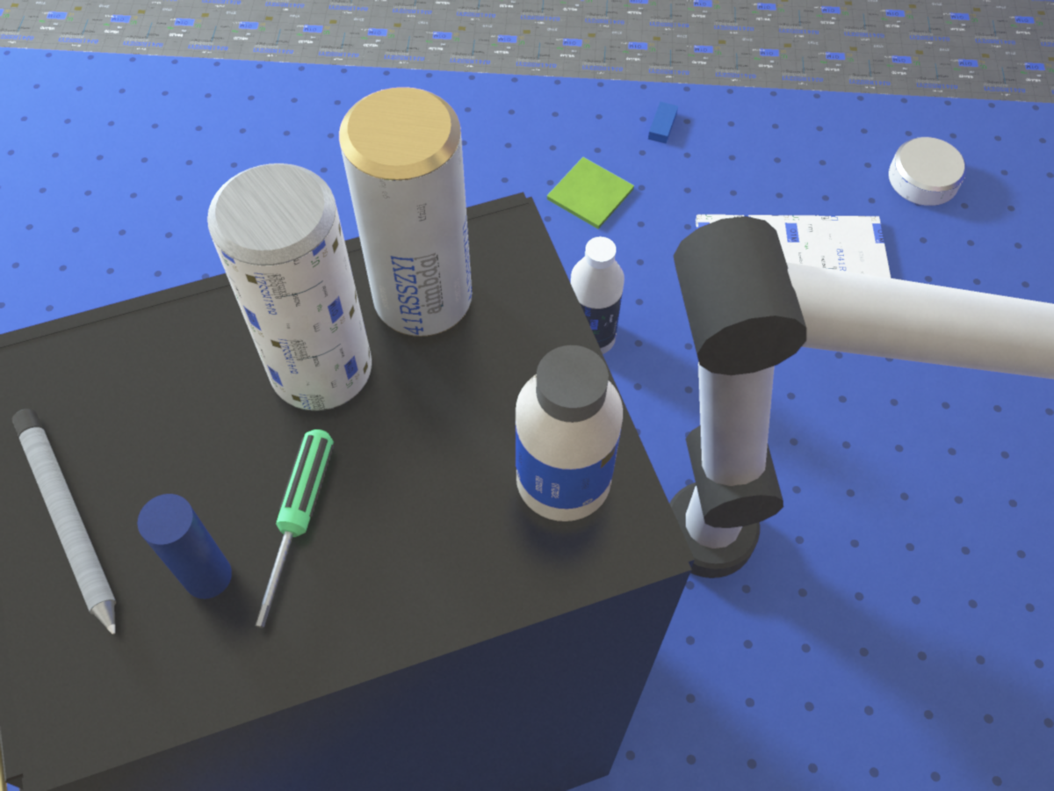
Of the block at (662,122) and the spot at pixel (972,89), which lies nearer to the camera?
The block at (662,122).
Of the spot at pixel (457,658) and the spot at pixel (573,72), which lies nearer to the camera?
The spot at pixel (457,658).
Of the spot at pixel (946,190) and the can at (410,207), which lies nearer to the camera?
The can at (410,207).
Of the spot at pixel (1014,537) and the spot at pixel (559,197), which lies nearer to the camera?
The spot at pixel (1014,537).
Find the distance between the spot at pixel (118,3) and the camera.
8.3 feet.
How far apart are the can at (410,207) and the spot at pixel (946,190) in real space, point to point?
3.3 feet.
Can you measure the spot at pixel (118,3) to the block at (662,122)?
5.7 feet.
